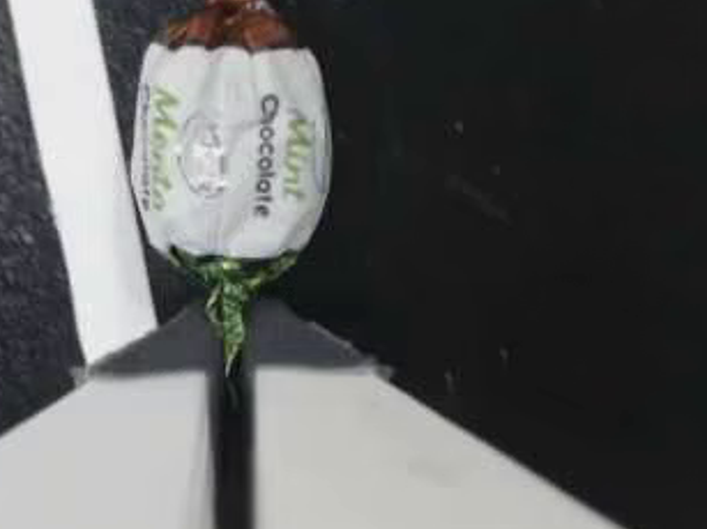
**Question:** How far from the camera would you say pixel (180, 120) is?
**Answer:** about 13.0 centimeters

**Question:** What's the z-distance of pixel (609, 371) from the camera?
**Answer:** about 16.3 centimeters

**Question:** Where along the depth axis is pixel (404, 175), counting from the camera?
**Answer:** about 15.8 centimeters

**Question:** What distance is there between pixel (613, 79) and pixel (609, 371)?
**Answer:** about 3.1 centimeters

**Question:** What's the range from the camera to pixel (549, 309)?
**Answer:** about 16.1 centimeters

**Question:** Length of the straight line joining pixel (549, 309) and pixel (139, 297)?
**Answer:** about 4.4 centimeters

**Question:** Taking 7.9 centimeters as the threshold, is pixel (586, 194) beyond it from the camera? Answer yes or no.
**Answer:** yes

**Question:** Find the distance between pixel (586, 194) and pixel (404, 175).
**Answer:** about 1.9 centimeters

